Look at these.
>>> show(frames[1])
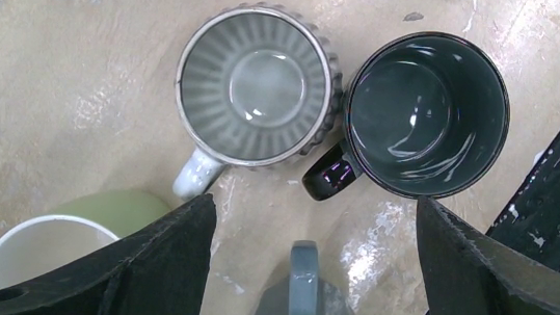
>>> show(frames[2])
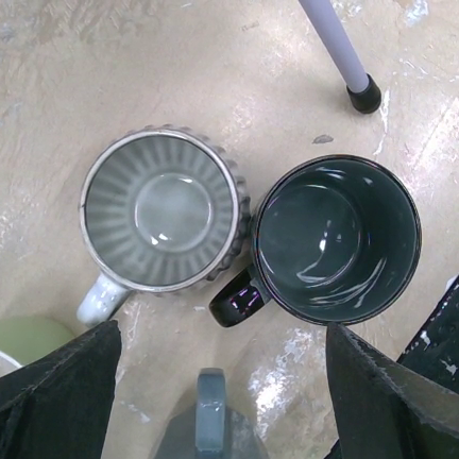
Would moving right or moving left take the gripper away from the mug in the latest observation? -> Left.
